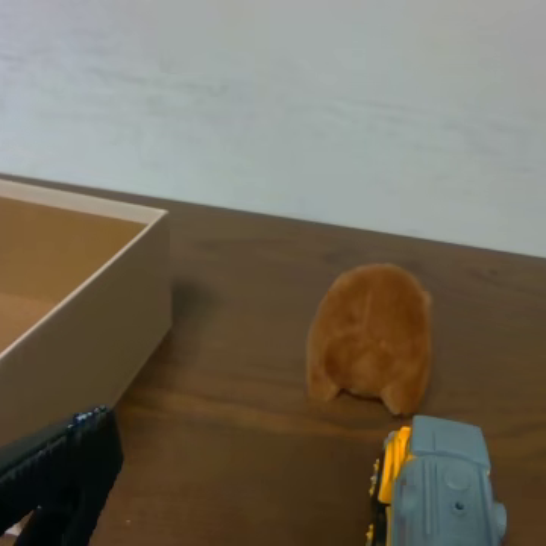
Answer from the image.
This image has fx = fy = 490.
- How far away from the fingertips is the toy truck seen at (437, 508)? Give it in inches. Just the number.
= 5.7
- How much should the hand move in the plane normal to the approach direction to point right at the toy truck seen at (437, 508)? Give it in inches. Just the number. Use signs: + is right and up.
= 1.5, -4.4
